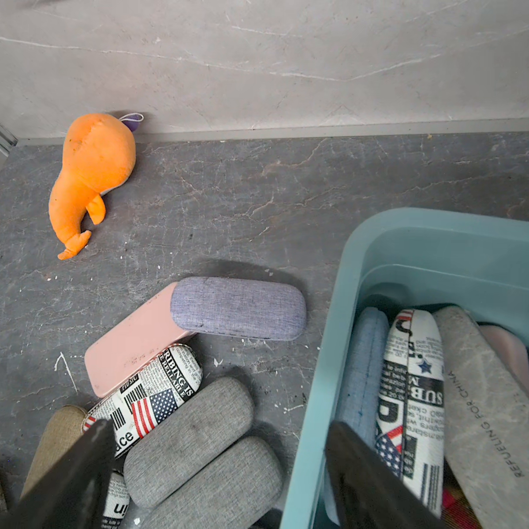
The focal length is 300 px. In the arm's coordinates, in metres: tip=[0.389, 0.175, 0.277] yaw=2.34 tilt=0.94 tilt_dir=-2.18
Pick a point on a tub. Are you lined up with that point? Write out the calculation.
Tub: at (457, 229)
Spot straight below the gripper: (287, 423)
Gap right in the image ≈ 0.125 m
Gap up in the image ≈ 0.102 m
Image right, in the arm's axes = (cos(yaw), sin(yaw)) = (cos(2.34), sin(2.34)) = (-0.696, 0.718)
Image up, in the arm's axes = (-sin(yaw), cos(yaw)) = (-0.718, -0.696)
Move = gap right × image right + gap up × image up = 0.125 × (-0.696, 0.718) + 0.102 × (-0.718, -0.696) = (-0.160, 0.019) m
Goal = tip + move = (0.389, 0.175) + (-0.160, 0.019) = (0.229, 0.194) m
Distance to move = √((-0.160)² + 0.019²) = 0.161 m
Lined up (within 0.02 m)? 0.161 ≥ 0.02, so no
